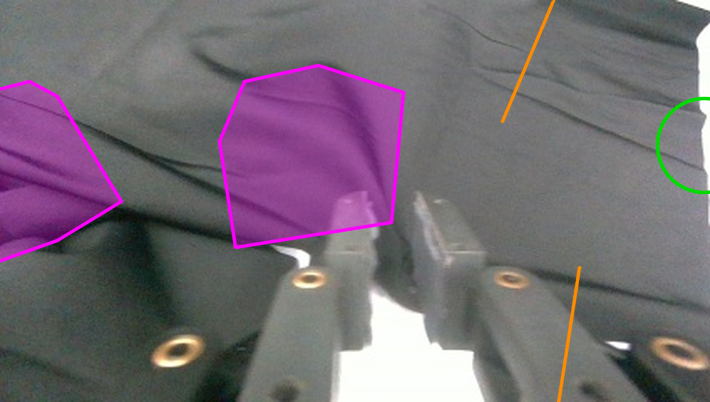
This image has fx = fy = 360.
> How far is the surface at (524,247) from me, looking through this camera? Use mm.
171 millimetres.
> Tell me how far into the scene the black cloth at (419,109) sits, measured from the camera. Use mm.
192 millimetres.
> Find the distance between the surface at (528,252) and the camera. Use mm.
170 millimetres.
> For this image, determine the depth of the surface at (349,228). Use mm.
89 millimetres.
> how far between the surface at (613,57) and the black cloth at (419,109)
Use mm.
140 millimetres.
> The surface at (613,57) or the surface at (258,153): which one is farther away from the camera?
The surface at (613,57).
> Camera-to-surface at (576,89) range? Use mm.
216 millimetres.
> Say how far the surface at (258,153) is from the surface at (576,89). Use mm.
189 millimetres.
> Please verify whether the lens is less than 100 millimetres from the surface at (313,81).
No.
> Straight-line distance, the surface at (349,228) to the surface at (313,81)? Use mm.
127 millimetres.
